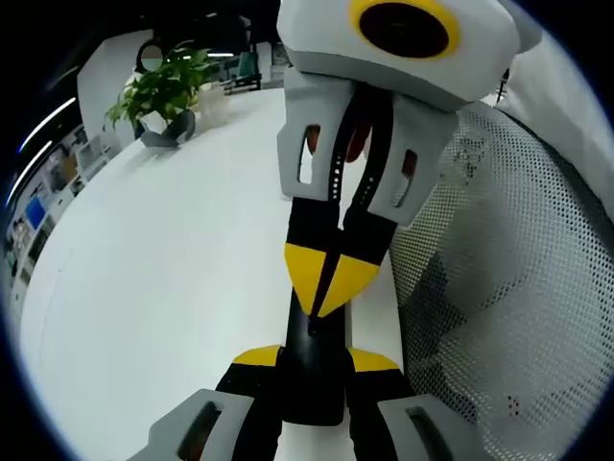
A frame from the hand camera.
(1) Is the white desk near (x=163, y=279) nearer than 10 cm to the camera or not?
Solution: no
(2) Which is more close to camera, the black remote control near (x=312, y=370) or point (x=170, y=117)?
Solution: black remote control near (x=312, y=370)
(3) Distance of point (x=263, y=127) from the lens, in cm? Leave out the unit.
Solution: 42.7
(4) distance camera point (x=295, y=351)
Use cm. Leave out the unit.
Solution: 11.0
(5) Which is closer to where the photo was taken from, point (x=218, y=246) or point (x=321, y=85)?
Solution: point (x=321, y=85)
